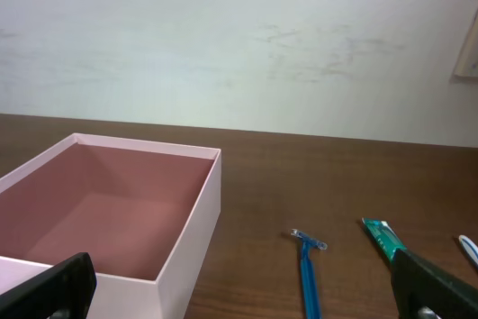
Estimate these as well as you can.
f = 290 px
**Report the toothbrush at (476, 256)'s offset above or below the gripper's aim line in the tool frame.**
15.8 centimeters down

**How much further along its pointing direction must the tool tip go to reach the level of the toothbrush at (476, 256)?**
approximately 17.8 centimeters

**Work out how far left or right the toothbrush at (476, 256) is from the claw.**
26.7 centimeters right

